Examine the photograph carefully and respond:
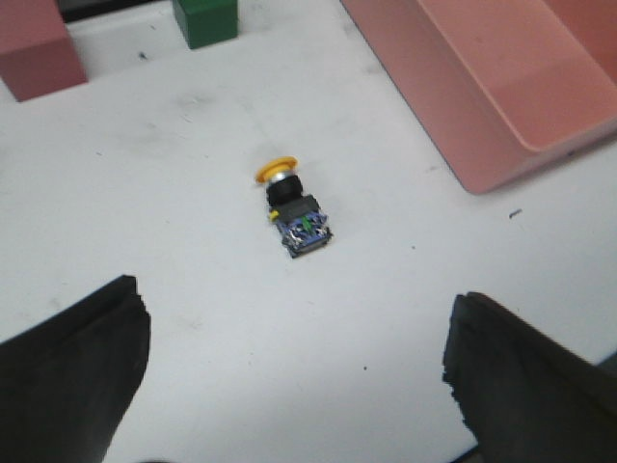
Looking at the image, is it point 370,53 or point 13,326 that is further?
point 370,53

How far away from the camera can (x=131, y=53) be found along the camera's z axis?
439 millimetres

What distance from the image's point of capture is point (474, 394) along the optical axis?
0.101m

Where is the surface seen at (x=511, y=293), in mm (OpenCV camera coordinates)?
(166, 69, 390)

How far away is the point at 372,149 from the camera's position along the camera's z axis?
430 millimetres

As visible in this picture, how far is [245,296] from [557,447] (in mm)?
303

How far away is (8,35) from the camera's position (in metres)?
0.361

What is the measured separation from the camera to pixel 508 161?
0.353 metres

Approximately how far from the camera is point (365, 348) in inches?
14.15

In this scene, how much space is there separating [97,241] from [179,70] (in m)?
0.174

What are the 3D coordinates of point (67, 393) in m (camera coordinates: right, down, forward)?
(-0.040, 0.030, 0.079)

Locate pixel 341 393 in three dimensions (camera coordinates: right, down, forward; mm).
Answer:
(24, 133, 345)

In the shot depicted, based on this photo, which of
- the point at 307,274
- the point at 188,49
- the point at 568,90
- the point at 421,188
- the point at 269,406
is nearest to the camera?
the point at 269,406

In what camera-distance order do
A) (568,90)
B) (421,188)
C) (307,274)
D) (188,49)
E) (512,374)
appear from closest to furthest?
1. (512,374)
2. (307,274)
3. (421,188)
4. (188,49)
5. (568,90)

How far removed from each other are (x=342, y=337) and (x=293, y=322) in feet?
0.128

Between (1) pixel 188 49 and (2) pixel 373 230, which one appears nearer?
(2) pixel 373 230

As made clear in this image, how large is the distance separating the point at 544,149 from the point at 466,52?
0.199m

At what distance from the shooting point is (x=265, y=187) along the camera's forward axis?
1.318 feet

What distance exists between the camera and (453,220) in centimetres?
41.1

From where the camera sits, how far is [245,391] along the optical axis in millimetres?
338

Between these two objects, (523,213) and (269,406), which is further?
(523,213)

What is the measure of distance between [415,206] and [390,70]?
0.454ft

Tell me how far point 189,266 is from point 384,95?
0.795 feet
